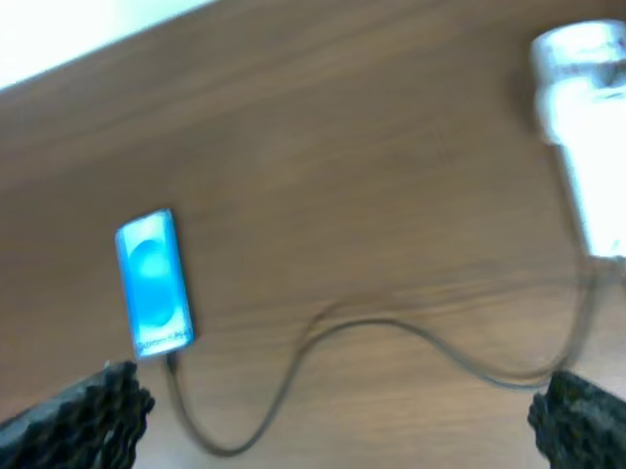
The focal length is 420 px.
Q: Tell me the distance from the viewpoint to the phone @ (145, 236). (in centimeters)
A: About 49.6 centimeters.
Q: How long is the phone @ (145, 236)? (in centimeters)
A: Around 16.0 centimeters long.
